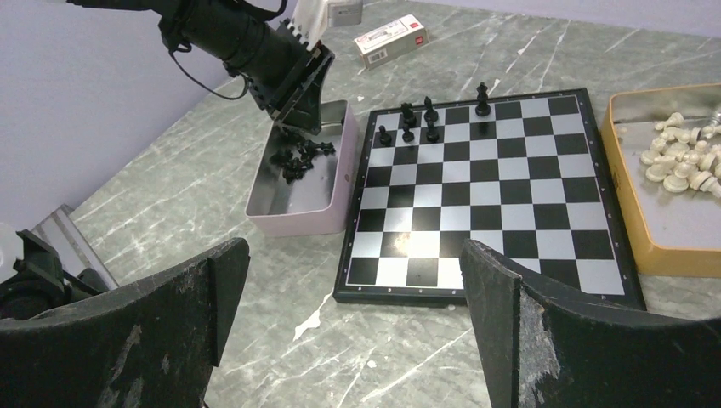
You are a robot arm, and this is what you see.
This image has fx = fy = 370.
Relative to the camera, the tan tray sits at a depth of 351 millimetres.
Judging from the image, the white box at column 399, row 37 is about 113 millimetres long.
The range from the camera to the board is 404 millimetres.
